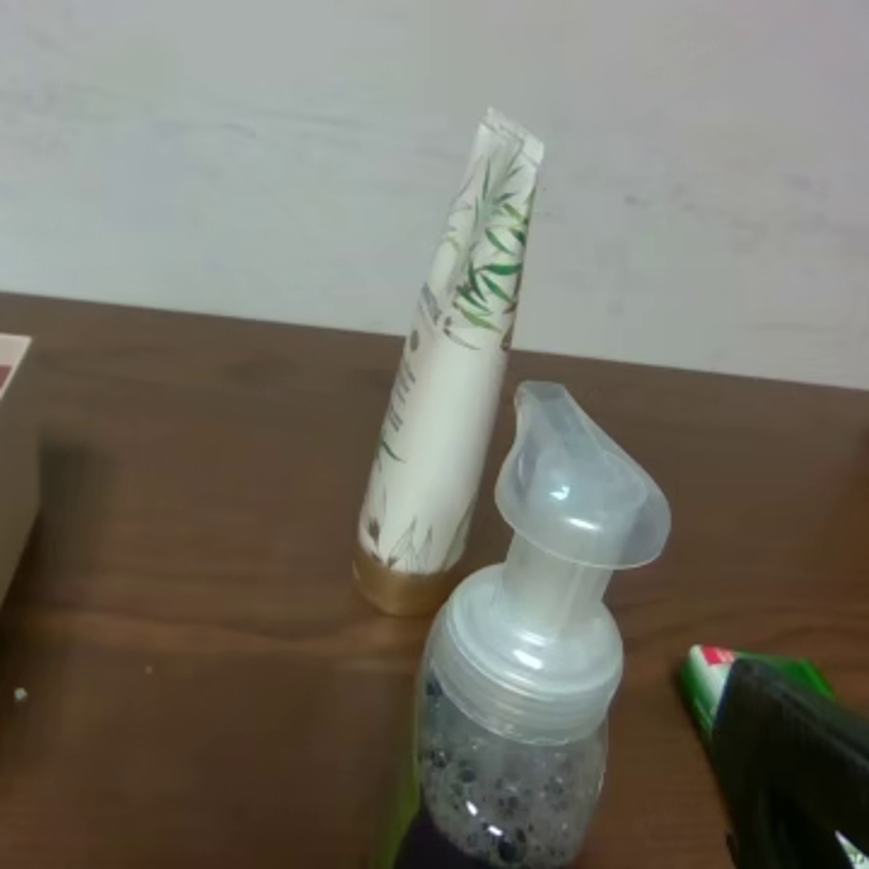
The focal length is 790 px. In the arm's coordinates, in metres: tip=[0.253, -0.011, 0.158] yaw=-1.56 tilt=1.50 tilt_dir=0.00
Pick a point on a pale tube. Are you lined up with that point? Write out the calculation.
Pale tube: pixel (450, 363)
Spot straight below the gripper: below the image
Offset right in the image ≈ 0.048 m
Offset up in the image ≈ 0.198 m
Image right, in the arm's axes = (cos(yaw), sin(yaw)) = (cos(-1.56), sin(-1.56)) = (0.011, -1.000)
Image up, in the arm's axes = (-sin(yaw), cos(yaw)) = (1.000, 0.011)
Move = offset right * image right + offset up * image up = 0.048 * (0.011, -1.000) + 0.198 * (1.000, 0.011) = (0.199, -0.046) m
Target = tip + move = (0.253, -0.011) + (0.199, -0.046) = (0.452, -0.057) m
Length of the move = sqrt(0.199^2 + (-0.046)^2) = 0.204 m
Lined up (within 0.02 m)? 0.204 >= 0.02, so no
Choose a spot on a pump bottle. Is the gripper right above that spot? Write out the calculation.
Pump bottle: pixel (529, 652)
Spot straight below the gripper: below the image
Offset right in the image ≈ 0.048 m
Offset up in the image ≈ 0.056 m
Image right, in the arm's axes = (cos(yaw), sin(yaw)) = (cos(-1.56), sin(-1.56)) = (0.011, -1.000)
Image up, in the arm's axes = (-sin(yaw), cos(yaw)) = (1.000, 0.011)
Move = offset right * image right + offset up * image up = 0.048 * (0.011, -1.000) + 0.056 * (1.000, 0.011) = (0.057, -0.047) m
Target = tip + move = (0.253, -0.011) + (0.057, -0.047) = (0.310, -0.058) m
Length of the move = sqrt(0.057^2 + (-0.047)^2) = 0.074 m
Lined up (within 0.02 m)? 0.074 >= 0.02, so no
